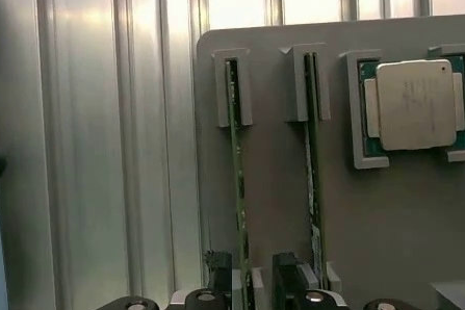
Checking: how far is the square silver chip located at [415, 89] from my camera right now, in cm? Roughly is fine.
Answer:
About 20 cm
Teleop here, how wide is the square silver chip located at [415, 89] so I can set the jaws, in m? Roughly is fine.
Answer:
About 0.04 m
